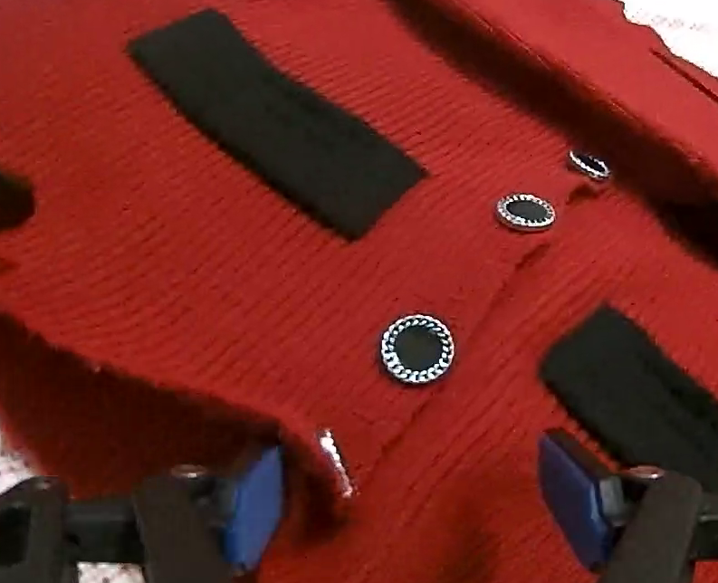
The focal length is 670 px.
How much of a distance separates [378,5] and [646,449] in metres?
0.24

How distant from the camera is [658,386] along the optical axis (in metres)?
0.20

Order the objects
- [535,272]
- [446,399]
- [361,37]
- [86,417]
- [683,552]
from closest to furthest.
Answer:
[683,552]
[86,417]
[446,399]
[535,272]
[361,37]

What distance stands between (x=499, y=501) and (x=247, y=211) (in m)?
0.12

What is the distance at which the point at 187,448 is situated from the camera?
0.530 feet

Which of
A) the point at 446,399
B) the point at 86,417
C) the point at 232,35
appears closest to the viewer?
the point at 86,417

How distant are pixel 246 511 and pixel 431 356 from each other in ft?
0.33

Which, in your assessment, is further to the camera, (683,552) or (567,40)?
(567,40)

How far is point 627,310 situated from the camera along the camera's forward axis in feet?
0.73

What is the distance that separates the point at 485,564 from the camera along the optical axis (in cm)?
15.8

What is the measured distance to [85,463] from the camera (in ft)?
0.50

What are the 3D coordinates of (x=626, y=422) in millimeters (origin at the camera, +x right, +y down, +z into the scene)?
(80, 40, 191)

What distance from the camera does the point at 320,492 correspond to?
0.15 m

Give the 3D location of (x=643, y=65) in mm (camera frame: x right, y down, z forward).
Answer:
(168, -136, 365)

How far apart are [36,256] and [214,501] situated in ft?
0.37

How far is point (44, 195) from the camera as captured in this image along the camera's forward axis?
0.629 ft

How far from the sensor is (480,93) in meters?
0.30

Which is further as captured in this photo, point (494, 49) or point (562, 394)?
point (494, 49)

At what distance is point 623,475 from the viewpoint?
0.315 ft

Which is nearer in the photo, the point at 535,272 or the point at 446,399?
the point at 446,399

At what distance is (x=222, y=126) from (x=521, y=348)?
0.13 m

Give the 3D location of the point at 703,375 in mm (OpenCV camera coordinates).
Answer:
(120, 30, 215)

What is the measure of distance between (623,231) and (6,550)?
9.51 inches
